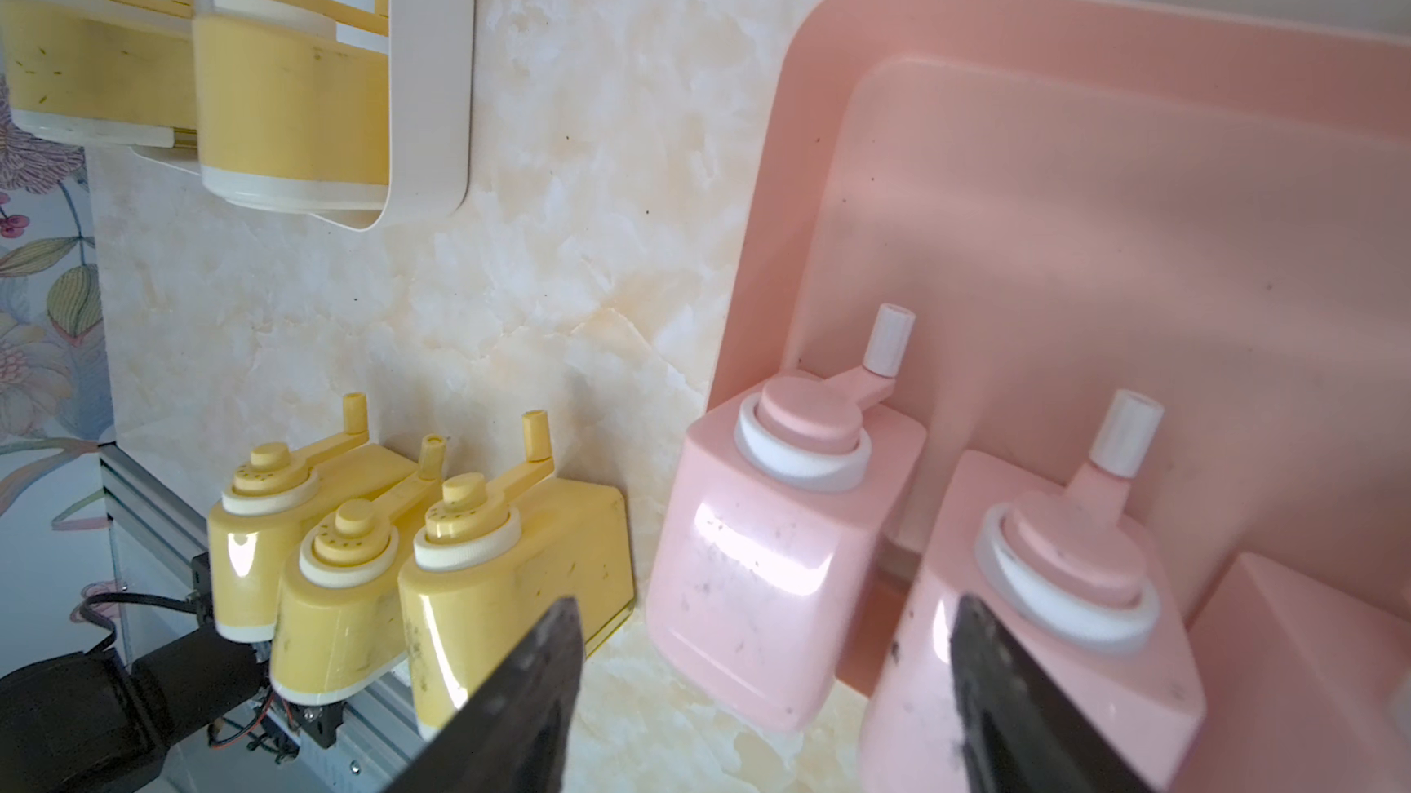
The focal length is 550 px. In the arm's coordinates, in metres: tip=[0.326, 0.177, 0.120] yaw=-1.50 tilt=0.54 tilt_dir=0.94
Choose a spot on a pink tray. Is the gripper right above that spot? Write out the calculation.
Pink tray: at (1249, 220)
Spot straight below the gripper: (824, 554)
Offset right in the image: about 0.089 m
Offset up in the image: about 0.070 m
Image right, in the arm's axes = (cos(yaw), sin(yaw)) = (cos(-1.50), sin(-1.50)) = (0.071, -0.997)
Image up, in the arm's axes = (-sin(yaw), cos(yaw)) = (0.997, 0.071)
Move = offset right * image right + offset up * image up = 0.089 * (0.071, -0.997) + 0.070 * (0.997, 0.071) = (0.076, -0.084) m
New position = tip + move = (0.326, 0.177) + (0.076, -0.084) = (0.402, 0.093) m
Length of the move = sqrt(0.076^2 + (-0.084)^2) = 0.113 m
Lined up (within 0.02 m)? 0.113 >= 0.02, so no
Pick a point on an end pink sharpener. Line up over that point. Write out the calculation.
End pink sharpener: at (796, 462)
Spot straight below the gripper: (824, 554)
Offset right in the image: about -0.009 m
Offset up in the image: about 0.017 m
Image right, in the arm's axes = (cos(yaw), sin(yaw)) = (cos(-1.50), sin(-1.50)) = (0.071, -0.997)
Image up, in the arm's axes = (-sin(yaw), cos(yaw)) = (0.997, 0.071)
Move = offset right * image right + offset up * image up = -0.009 * (0.071, -0.997) + 0.017 * (0.997, 0.071) = (0.016, 0.010) m
New position = tip + move = (0.326, 0.177) + (0.016, 0.010) = (0.342, 0.187) m
Length of the move = sqrt(0.016^2 + 0.010^2) = 0.019 m
Lined up before moving (within 0.02 m)? 0.019 < 0.02, so yes
